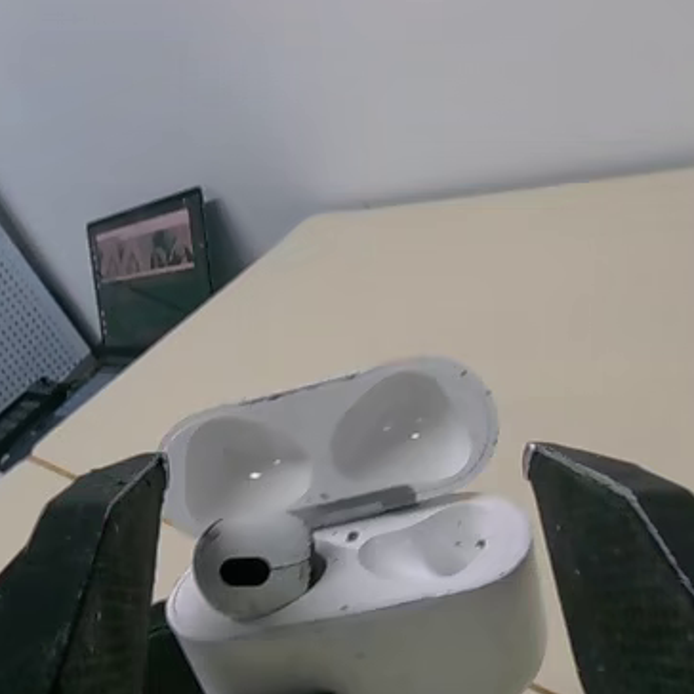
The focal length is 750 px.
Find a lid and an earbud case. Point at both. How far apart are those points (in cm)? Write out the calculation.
Lid: at (380, 439), depth ≈ 11.3 cm
Earbud case: at (422, 626), depth ≈ 9.7 cm
Gap in the image plane ≈ 2.4 cm
Depth gap = 11.3 - 9.7 = 1.6 cm
Distance = sqrt(gap in the image plane^2 + depth gap^2) = sqrt(2.4^2 + 1.6^2) = 2.9 cm
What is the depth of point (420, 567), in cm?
10.0
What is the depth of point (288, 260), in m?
0.767
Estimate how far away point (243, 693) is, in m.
0.105
